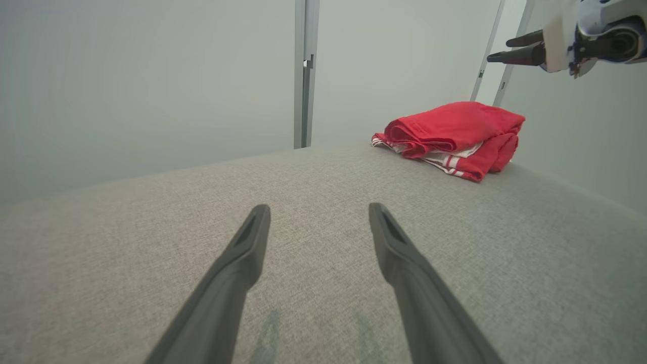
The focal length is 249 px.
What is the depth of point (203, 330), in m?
0.051
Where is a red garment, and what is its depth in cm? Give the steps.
Position in the image: (449, 132)
Edge pixels: (397, 118), (514, 153)
Apparent span = √((514 - 397)² + (153 - 118)²) = 122 px
Physical span ≈ 18.0 cm
Distance from the camera = focal length × physical span / apparent span = 249 × 18.0 / 122 = 36.7 cm
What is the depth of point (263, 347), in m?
0.123
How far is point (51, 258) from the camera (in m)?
0.159
